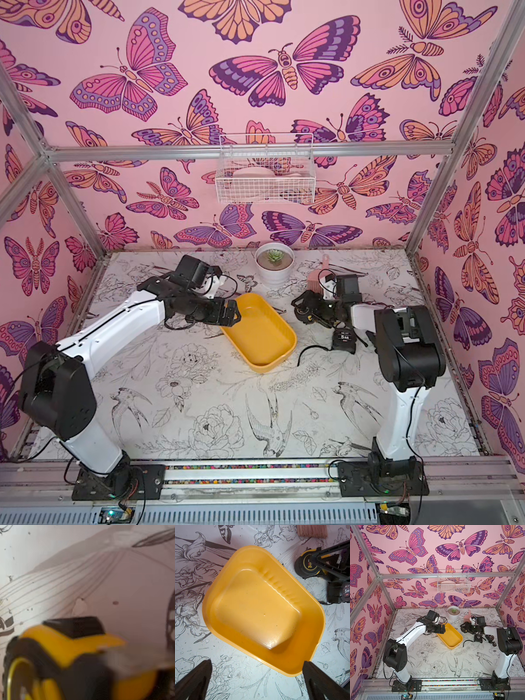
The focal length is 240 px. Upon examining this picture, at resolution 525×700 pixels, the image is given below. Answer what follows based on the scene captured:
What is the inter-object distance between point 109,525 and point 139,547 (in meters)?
0.016

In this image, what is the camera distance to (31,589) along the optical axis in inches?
5.40

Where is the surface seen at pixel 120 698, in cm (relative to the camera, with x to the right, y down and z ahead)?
(0.8, 2.1, 7.4)

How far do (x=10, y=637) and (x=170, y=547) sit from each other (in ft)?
0.339

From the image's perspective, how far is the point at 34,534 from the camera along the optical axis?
130 mm

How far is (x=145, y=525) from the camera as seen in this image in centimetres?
10.0

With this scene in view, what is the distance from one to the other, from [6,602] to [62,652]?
0.283 ft

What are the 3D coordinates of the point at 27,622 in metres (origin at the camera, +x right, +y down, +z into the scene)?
(-0.036, 0.006, 0.142)

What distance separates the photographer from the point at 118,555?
4.24 inches

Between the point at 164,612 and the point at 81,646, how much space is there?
0.039 meters

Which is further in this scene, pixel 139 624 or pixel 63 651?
pixel 139 624

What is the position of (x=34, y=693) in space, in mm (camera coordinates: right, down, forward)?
(-19, 26, 86)

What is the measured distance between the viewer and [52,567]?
0.127 metres

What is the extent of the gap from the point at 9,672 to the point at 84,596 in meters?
0.047

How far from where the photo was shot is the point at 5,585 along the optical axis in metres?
0.149

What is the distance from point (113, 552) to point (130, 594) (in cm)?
1.8

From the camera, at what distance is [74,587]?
0.399ft

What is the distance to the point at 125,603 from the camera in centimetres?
10.9

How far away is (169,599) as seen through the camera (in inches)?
3.95
